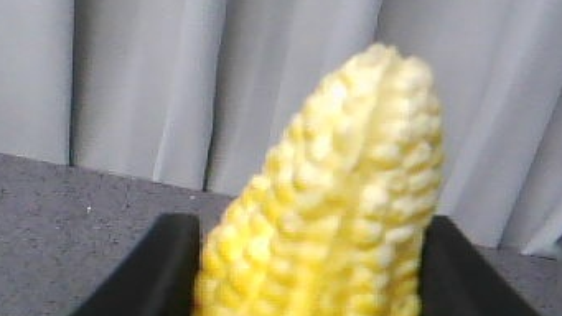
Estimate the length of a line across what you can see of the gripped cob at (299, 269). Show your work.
Real size ≈ 2.8 cm
Edge pixels: (201, 262), (415, 279)
Size in the image = √((415 − 201)² + (279 − 262)²) = 215 px
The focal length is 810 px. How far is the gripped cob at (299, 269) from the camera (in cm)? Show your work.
Distance = focal length × real size / size in the image = 810 × 2.8 / 215 = 10.5 cm
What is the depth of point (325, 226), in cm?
10.2
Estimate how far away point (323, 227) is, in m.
0.10
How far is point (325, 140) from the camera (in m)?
0.10
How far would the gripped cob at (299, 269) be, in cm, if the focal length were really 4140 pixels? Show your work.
Distance = focal length × real size / size in the image = 4140 × 2.8 / 215 = 53.9 cm
